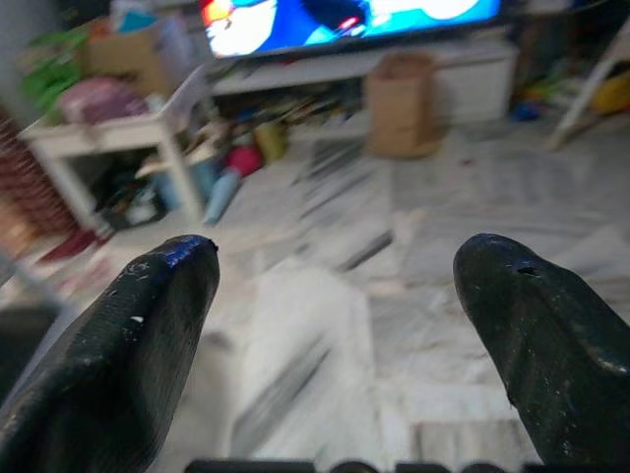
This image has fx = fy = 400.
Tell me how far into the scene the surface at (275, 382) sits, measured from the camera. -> 922 mm
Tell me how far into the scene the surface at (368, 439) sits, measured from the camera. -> 808 mm
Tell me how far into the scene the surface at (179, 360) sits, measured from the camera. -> 77 mm
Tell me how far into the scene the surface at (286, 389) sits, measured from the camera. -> 906 mm
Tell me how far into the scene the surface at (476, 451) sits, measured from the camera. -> 769 mm
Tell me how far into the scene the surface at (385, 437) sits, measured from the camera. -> 807 mm
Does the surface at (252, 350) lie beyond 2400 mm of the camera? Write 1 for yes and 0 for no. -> 0
